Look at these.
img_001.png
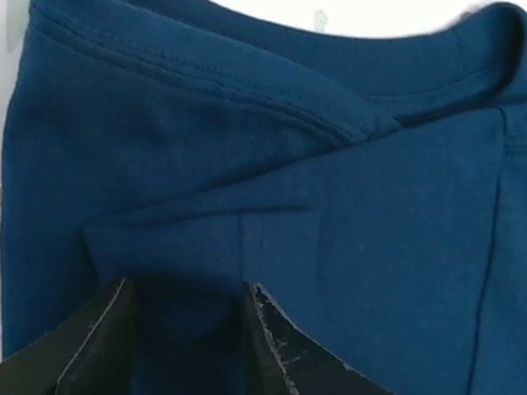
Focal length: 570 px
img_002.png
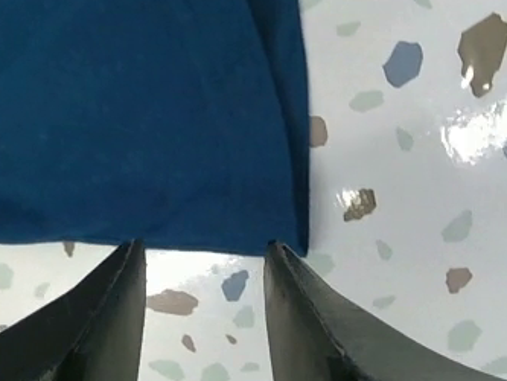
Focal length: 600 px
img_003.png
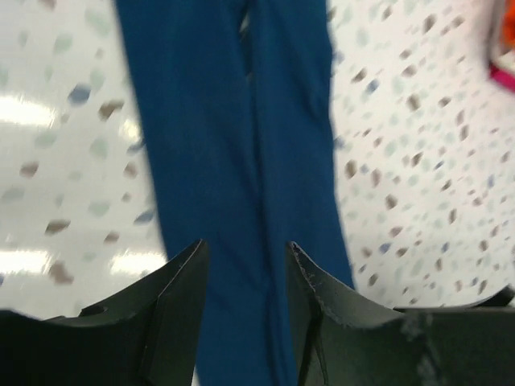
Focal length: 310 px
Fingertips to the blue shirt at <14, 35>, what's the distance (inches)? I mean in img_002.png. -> Around 5.6 inches.
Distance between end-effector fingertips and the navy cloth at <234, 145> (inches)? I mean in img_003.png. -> Around 5.7 inches.
